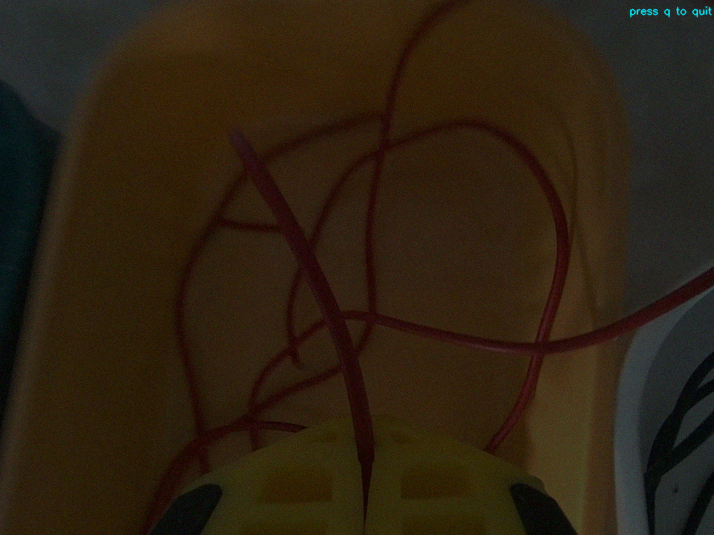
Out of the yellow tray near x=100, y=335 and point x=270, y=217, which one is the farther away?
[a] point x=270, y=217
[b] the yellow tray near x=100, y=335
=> [a] point x=270, y=217
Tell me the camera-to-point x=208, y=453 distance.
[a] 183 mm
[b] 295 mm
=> [a] 183 mm
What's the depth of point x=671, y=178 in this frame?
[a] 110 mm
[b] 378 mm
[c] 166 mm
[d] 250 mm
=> [c] 166 mm
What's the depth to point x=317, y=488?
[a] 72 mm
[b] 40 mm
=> [a] 72 mm
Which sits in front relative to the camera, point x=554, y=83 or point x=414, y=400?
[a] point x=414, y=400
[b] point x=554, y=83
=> [b] point x=554, y=83
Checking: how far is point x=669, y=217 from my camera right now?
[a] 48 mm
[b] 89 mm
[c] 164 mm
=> [c] 164 mm
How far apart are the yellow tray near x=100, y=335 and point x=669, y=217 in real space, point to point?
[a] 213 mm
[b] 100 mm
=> [a] 213 mm
